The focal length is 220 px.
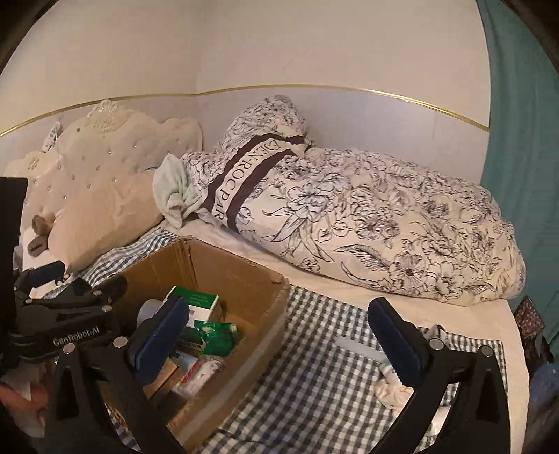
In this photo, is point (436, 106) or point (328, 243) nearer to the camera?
point (328, 243)

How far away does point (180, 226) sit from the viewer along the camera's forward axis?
2.334 feet

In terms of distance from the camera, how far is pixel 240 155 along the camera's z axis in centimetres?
59.1

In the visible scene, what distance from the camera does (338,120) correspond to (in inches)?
41.43

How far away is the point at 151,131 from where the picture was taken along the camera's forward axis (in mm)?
1182

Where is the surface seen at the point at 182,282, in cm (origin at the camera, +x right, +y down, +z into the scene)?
(-19.3, 9.5, 39.2)

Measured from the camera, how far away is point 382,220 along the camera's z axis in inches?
19.13

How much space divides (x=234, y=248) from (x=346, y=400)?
0.498 meters

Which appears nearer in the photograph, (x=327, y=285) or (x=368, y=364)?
(x=368, y=364)

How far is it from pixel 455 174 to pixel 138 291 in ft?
4.420

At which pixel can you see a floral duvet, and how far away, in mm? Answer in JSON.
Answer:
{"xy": [384, 227], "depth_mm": 478}

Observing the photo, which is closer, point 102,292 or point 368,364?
point 102,292

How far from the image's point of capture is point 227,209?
570 millimetres

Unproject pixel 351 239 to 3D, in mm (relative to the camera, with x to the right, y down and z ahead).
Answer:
(165, 11, 477)

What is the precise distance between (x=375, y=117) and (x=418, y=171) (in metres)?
0.526

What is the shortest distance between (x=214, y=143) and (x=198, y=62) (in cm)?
80.4

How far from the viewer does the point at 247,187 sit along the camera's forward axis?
0.557 m

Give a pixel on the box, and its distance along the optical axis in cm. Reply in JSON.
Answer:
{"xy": [224, 272], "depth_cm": 36.1}

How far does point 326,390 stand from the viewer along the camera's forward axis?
0.274 metres
